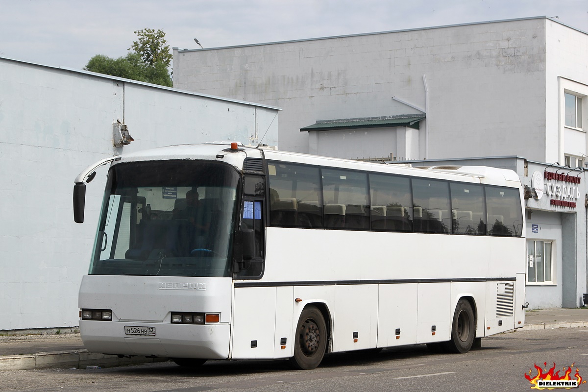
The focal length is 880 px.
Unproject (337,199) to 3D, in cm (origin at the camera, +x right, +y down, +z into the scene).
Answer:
(70, 5, 1418)

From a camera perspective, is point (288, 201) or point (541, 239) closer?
point (288, 201)

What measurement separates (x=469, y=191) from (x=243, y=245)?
714 cm

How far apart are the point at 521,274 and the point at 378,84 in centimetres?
2439

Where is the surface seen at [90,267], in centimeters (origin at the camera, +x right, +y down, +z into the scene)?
(-296, 104, 1273)

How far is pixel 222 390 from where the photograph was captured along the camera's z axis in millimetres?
10453

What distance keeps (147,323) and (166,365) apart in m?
2.75

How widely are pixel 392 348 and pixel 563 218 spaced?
19327 millimetres

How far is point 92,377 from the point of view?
12.2m

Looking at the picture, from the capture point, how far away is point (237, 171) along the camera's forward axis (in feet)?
40.8

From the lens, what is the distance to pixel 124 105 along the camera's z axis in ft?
66.6

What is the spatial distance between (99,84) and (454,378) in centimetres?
1126

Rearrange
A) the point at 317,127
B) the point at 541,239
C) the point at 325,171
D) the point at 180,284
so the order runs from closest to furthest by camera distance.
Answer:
the point at 180,284
the point at 325,171
the point at 541,239
the point at 317,127

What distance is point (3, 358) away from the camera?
12.6 metres

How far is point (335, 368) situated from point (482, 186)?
5.98m

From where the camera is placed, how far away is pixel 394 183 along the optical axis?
15570 millimetres

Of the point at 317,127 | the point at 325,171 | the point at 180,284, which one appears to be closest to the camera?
the point at 180,284

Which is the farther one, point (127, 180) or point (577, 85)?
point (577, 85)

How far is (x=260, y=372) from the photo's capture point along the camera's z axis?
1325 cm

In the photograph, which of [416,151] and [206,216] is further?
[416,151]

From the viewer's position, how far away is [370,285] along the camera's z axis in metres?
14.9

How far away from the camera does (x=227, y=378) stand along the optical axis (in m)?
12.2

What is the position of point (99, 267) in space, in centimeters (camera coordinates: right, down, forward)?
(-280, 103, 1259)
